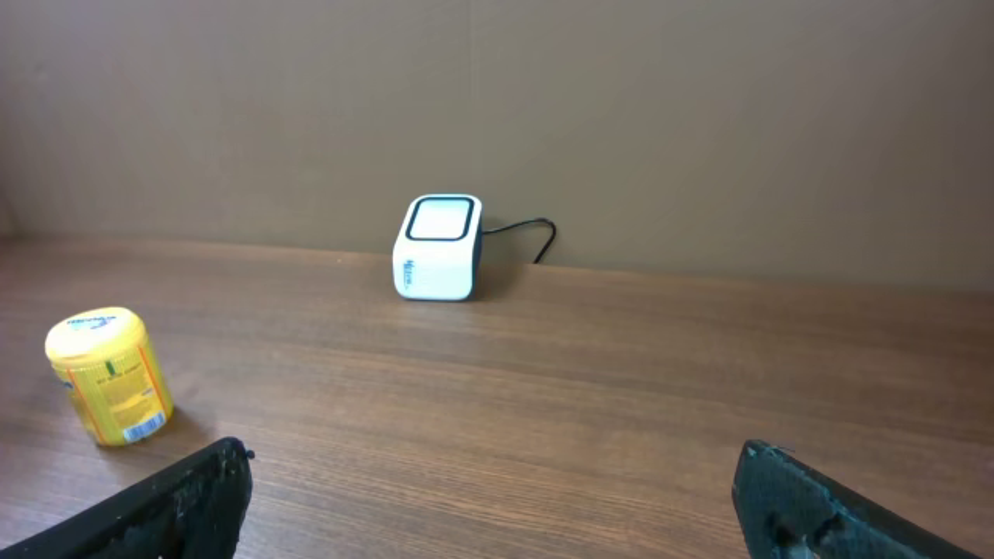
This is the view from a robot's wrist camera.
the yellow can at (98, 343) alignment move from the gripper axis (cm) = left by 26.7; down by 10.9
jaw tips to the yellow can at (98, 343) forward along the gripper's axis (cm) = 21.4
